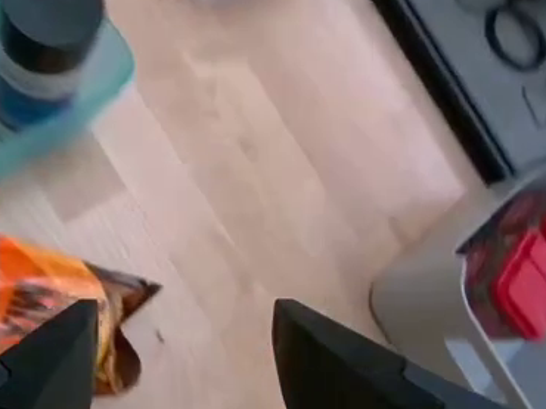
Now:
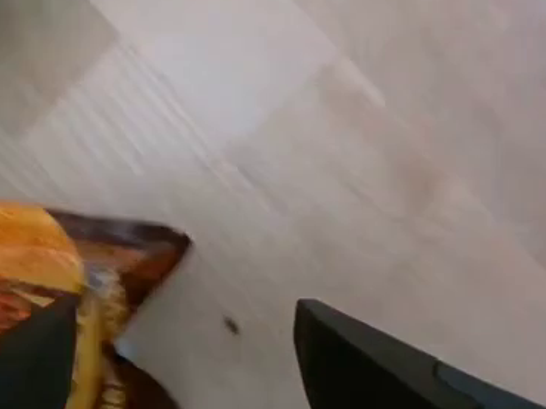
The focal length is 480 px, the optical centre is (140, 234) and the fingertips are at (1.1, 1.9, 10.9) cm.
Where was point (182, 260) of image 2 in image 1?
[150, 297]
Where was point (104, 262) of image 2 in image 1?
[114, 290]
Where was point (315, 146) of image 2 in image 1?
[204, 258]
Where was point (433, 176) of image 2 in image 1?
[250, 280]
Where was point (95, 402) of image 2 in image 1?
[102, 360]
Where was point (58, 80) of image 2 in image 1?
[91, 200]
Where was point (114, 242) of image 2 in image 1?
[119, 282]
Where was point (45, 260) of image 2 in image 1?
[82, 285]
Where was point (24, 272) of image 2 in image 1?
[71, 290]
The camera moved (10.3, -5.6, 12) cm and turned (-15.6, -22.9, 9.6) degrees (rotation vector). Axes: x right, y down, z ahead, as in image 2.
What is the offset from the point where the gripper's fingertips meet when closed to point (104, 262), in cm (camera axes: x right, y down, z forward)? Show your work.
Same point in image 1: (114, 290)
Lens distortion: small
Without the rotation = (114, 290) rotated by (15.6, 22.9, -9.6) degrees = (313, 143)
Disparity in x = 313 - 104 = 209 px
Pixels from centre = 313 - 140 = 173 px
Depth = (focal length · move right - pixels from centre · move ahead) / disparity = (480 · 10.3 - 173 · 12) / 209 = (4944 - 2076) / 209 = 2868 / 209 = 13.7 cm
Right of the camera = (x - centre x) · depth / focal length = (104 - 140) · 13.7 / 480 = -1.0 cm
Down from the camera = (y - centre y) · depth / focal length = (262 - 234) · 13.7 / 480 = 0.8 cm
From the fingertips = (right, down, depth) - fingertips = (-1.0, 0.8, 13.7) - (1.1, 1.9, 10.9) = (-2.1, -1.1, 2.8) cm
Between the fingers? no
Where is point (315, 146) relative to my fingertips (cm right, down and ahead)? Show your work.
Same point in image 1: (204, 258)
Lens distortion: small
Without the rotation = (204, 258) rotated by (15.6, 22.9, -9.6) degrees = (420, 86)
Disparity in x = 420 - 315 = 105 px
Pixels from centre = 420 - 140 = 280 px
Depth = (focal length · move right - pixels from centre · move ahead) / disparity = (480 · 10.3 - 280 · 12) / 105 = (4944 - 3360) / 105 = 1584 / 105 = 15.1 cm
Right of the camera = (x - centre x) · depth / focal length = (315 - 140) · 15.1 / 480 = 5.5 cm
Down from the camera = (y - centre y) · depth / focal length = (146 - 234) · 15.1 / 480 = -2.8 cm
From the fingertips = (right, down, depth) - fingertips = (5.5, -2.8, 15.1) - (1.1, 1.9, 10.9) = (4.4, -4.7, 4.2) cm
Between the fingers? no
